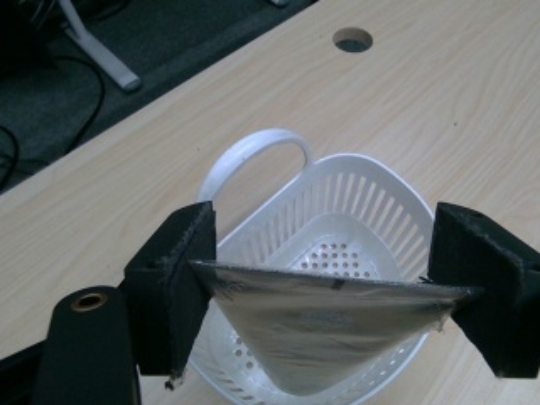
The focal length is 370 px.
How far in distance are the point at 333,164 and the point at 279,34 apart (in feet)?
0.95

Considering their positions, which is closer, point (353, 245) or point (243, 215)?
point (353, 245)

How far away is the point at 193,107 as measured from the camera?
0.40 m

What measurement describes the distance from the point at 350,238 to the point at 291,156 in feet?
0.35

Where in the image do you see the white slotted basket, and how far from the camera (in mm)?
[356,191], 262 mm

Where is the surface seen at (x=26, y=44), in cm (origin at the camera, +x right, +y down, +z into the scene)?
(-84.5, -54.8, 131.7)

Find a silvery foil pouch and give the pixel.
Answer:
(331, 324)

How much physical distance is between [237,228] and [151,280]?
0.473ft

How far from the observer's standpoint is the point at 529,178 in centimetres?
33.9

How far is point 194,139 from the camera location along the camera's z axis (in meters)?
0.38

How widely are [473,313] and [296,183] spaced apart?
0.16 metres

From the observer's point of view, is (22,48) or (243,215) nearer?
(243,215)

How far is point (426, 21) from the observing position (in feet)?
1.51

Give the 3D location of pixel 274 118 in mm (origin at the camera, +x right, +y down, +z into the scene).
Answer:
(5, -89, 390)

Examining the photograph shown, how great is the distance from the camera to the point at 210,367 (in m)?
0.21

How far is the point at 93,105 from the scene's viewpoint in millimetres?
1311

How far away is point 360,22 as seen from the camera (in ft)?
1.52

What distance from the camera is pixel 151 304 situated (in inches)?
2.78

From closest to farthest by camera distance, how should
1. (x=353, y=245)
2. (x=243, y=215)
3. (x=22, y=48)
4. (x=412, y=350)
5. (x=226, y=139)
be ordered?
1. (x=412, y=350)
2. (x=353, y=245)
3. (x=243, y=215)
4. (x=226, y=139)
5. (x=22, y=48)
